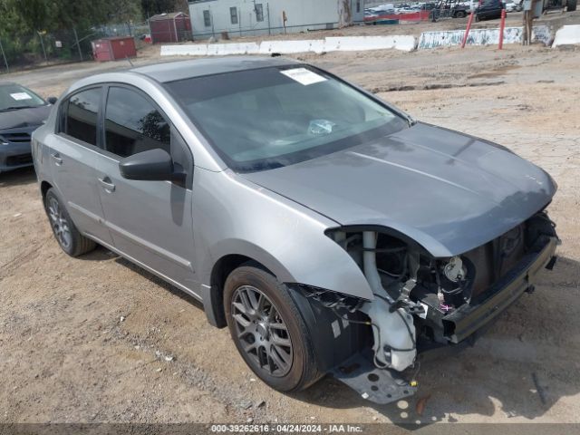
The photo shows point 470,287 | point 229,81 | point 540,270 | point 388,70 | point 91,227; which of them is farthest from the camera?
point 388,70

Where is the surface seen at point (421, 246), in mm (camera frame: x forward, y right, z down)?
(2350, 605, 131)

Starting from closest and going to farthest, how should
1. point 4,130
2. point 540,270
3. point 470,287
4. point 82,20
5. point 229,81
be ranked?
1. point 470,287
2. point 540,270
3. point 229,81
4. point 4,130
5. point 82,20

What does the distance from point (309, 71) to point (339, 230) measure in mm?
2090

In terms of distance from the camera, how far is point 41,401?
3145mm

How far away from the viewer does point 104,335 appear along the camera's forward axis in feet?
12.3

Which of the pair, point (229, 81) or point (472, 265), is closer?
point (472, 265)

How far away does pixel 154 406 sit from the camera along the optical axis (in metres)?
3.01

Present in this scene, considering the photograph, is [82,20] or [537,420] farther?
[82,20]

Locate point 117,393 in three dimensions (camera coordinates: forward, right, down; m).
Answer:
(3.14, -1.06, 1.08)

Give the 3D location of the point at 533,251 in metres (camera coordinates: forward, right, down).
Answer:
(3.03, 1.44, 0.20)

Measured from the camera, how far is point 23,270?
5008mm

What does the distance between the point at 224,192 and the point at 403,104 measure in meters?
8.54

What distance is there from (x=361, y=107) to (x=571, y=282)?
206cm

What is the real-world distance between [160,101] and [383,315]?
6.50ft

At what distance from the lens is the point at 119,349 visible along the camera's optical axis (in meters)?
3.58

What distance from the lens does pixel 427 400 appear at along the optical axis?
111 inches

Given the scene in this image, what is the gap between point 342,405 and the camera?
113 inches

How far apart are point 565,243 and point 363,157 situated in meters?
2.35

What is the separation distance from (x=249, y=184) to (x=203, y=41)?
41378mm

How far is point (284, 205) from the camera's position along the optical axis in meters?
2.64

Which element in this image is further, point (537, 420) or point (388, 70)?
point (388, 70)

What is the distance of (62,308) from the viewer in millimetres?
4195
